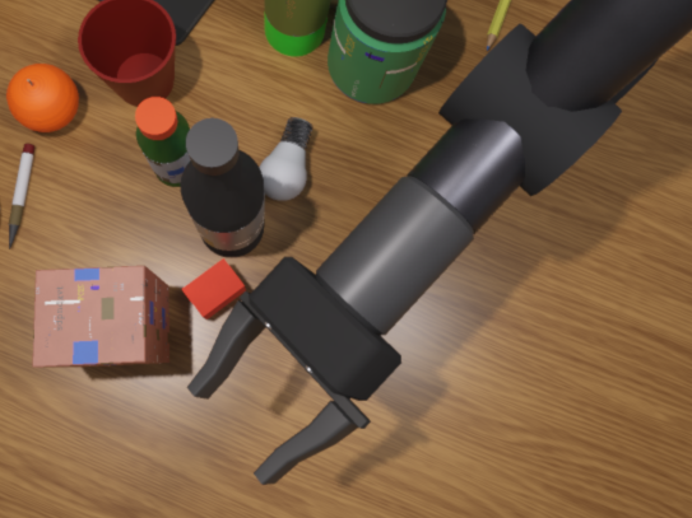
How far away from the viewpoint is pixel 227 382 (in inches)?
22.51

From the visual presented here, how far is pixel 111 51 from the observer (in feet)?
1.892

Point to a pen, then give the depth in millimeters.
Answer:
(21, 191), 566 millimeters

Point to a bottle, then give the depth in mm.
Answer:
(163, 139), 490 mm

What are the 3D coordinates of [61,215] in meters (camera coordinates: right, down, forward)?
(-0.260, -0.040, 0.576)

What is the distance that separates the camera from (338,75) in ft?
1.974

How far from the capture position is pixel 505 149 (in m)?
0.342

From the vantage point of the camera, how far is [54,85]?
54.1cm

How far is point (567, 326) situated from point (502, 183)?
31.1 cm

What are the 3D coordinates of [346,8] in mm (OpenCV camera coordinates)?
(0, -203, 517)

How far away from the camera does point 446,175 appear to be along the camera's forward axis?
1.129 feet

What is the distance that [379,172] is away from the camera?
2.033 feet

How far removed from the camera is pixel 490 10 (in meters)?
0.661
